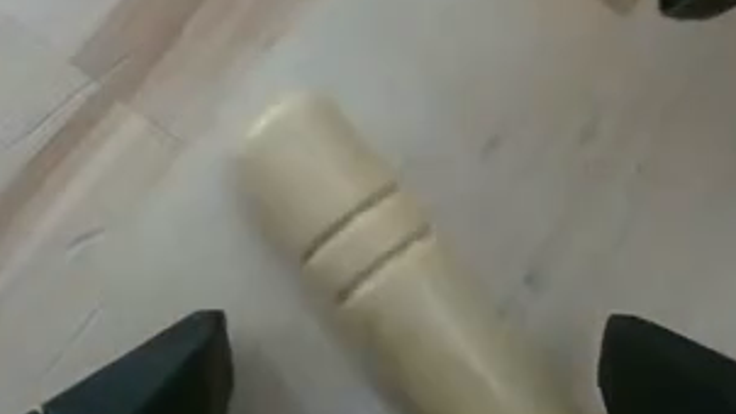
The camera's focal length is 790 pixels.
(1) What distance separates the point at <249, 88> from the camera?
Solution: 109 millimeters
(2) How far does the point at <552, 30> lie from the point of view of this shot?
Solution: 118 millimeters
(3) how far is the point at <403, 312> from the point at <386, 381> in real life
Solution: 11 millimeters
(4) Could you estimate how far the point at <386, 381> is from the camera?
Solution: 102 millimeters
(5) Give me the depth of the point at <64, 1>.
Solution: 109 millimeters
